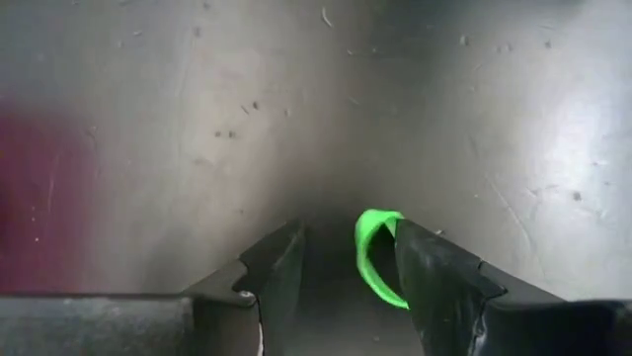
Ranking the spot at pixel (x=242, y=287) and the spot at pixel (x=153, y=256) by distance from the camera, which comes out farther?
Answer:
the spot at pixel (x=153, y=256)
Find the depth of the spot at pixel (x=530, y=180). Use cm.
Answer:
approx. 11.7 cm
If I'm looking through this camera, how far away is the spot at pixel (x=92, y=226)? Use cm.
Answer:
approx. 10.5 cm
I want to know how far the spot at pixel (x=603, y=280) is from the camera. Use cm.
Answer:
approx. 11.6 cm
